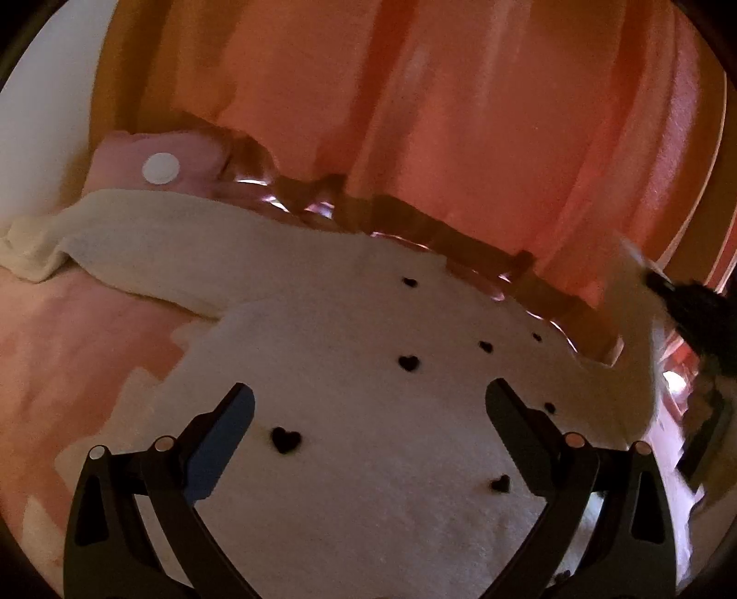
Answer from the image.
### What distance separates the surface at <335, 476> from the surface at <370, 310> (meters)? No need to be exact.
About 0.18 m, straight-line.

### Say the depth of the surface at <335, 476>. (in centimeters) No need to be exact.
Looks like 15 cm.

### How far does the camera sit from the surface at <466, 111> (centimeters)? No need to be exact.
Somewhere near 28 cm.

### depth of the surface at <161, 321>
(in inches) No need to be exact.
The depth is 7 in.

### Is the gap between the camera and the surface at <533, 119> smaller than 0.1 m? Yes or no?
no

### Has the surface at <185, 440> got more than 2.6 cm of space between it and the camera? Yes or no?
yes

